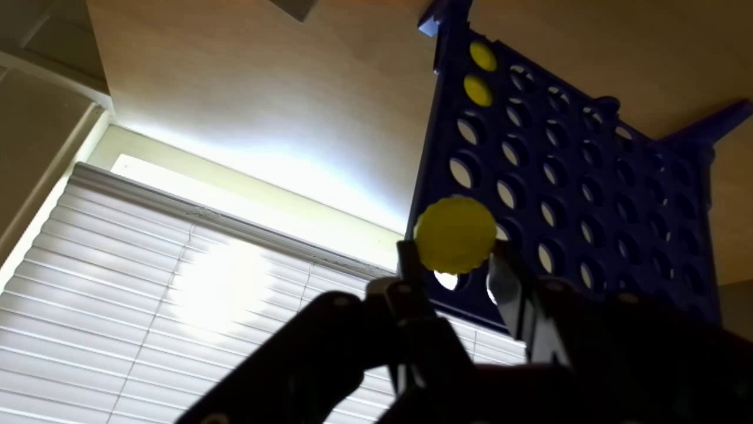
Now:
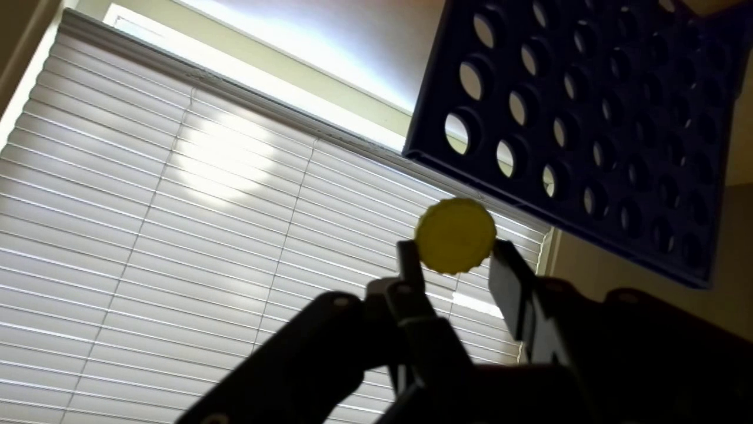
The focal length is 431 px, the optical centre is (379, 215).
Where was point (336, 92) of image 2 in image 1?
[330, 218]
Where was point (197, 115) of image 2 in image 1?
[195, 250]
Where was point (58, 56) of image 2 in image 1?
[65, 204]
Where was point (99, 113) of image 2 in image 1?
[98, 255]
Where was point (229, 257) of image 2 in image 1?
hidden
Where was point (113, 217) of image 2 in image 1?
[102, 361]
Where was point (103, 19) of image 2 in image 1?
[111, 168]
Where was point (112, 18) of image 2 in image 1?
[119, 167]
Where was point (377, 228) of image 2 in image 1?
hidden
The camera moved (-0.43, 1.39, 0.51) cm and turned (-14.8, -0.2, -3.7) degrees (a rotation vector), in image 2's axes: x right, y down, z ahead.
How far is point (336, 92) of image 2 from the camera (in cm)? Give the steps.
Match in image 1: (330, 218)
Lens distortion: small
Without the rotation = (330, 218) rotated by (14.8, 0.2, 3.7) degrees = (334, 101)
Shift in y = 101 − 92 = 9 px, too small to triangulate
Depth by eye ≈ 72.3 cm
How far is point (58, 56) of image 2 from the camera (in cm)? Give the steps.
Match in image 1: (65, 204)
Lens distortion: small
Without the rotation = (65, 204) rotated by (14.8, 0.2, 3.7) degrees = (58, 68)
Shift in y = 68 − 56 = 12 px
Pixels from centre = 68 − 215 = -147 px
Depth = (focal length × move down − pixels from centre × move ahead) / shift = (431 × 1.39 − (-147) × 0.51) / 12 = (599.09 − (-74.97)) / 12 = 674.06 / 12 = 56.2 cm
